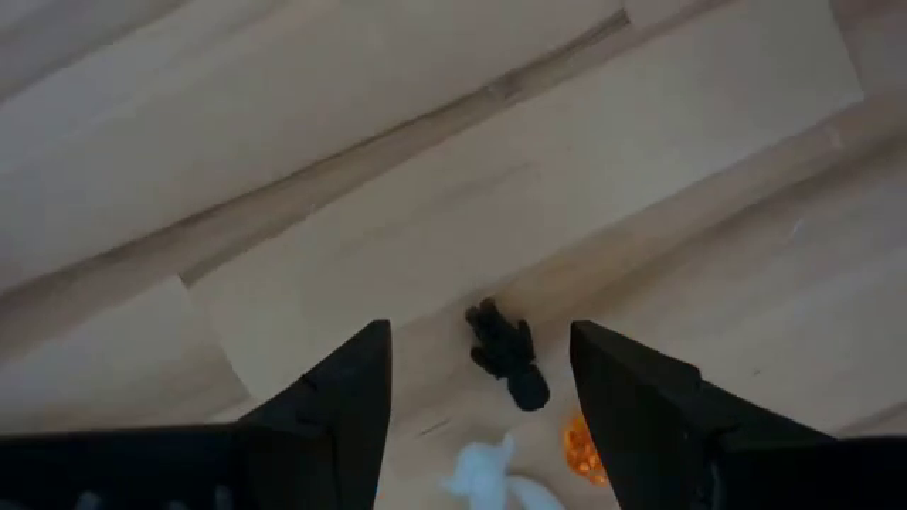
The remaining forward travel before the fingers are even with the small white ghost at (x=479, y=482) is 2.0cm.
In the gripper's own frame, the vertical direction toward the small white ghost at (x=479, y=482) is down.
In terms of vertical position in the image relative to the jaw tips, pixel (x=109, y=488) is further down.
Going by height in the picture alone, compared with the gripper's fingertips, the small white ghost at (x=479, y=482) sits lower.
